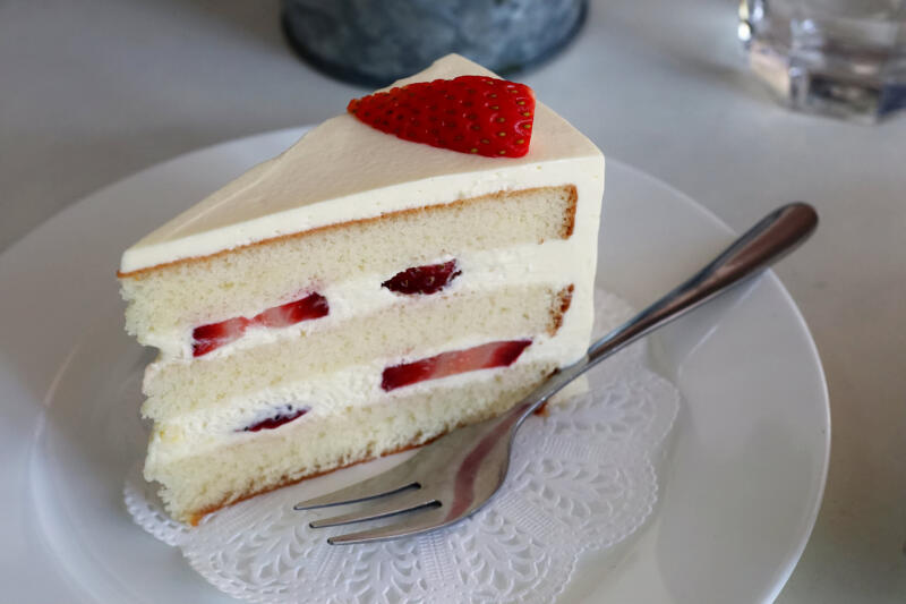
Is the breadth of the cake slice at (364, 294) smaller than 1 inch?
No

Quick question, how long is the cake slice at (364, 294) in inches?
4.8 inches

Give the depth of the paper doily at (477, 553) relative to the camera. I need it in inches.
12.7 inches

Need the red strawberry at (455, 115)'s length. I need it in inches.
1.7 inches

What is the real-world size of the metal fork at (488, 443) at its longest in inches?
5.5 inches

